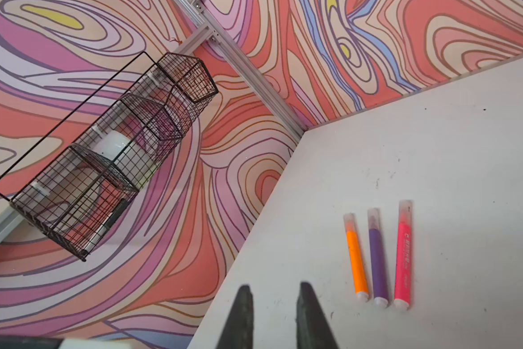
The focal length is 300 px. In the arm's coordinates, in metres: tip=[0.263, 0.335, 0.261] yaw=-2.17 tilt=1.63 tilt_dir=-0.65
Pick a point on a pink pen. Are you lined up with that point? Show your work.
Pink pen: at (405, 206)
Going straight down, the gripper lands at: (267, 301)
Error right in the image ≈ 0.030 m
Error up in the image ≈ 0.269 m
Image right, in the arm's axes = (cos(yaw), sin(yaw)) = (cos(-2.17), sin(-2.17)) = (-0.564, -0.826)
Image up, in the arm's axes = (-sin(yaw), cos(yaw)) = (0.826, -0.564)
Move = error right × image right + error up × image up = 0.030 × (-0.564, -0.826) + 0.269 × (0.826, -0.564) = (0.205, -0.176) m
Target = tip + move = (0.263, 0.335) + (0.205, -0.176) = (0.468, 0.159) m
Distance to move = √(0.205² + (-0.176)²) = 0.270 m
Lined up (within 0.02 m)? 0.270 ≥ 0.02, so no
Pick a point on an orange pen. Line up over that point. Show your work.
Orange pen: at (357, 269)
Going straight down, the gripper lands at: (267, 301)
Error right in the image ≈ -0.064 m (as if seen from straight overhead; perspective puts the point's pixel right of the landing spot)
Error up in the image ≈ 0.224 m
Image right, in the arm's axes = (cos(yaw), sin(yaw)) = (cos(-2.17), sin(-2.17)) = (-0.564, -0.826)
Image up, in the arm's axes = (-sin(yaw), cos(yaw)) = (0.826, -0.564)
Move = error right × image right + error up × image up = -0.064 × (-0.564, -0.826) + 0.224 × (0.826, -0.564) = (0.221, -0.073) m
Target = tip + move = (0.263, 0.335) + (0.221, -0.073) = (0.484, 0.262) m
Distance to move = √(0.221² + (-0.073)²) = 0.233 m
Lined up already (within 0.02 m)? 0.233 ≥ 0.02, so no
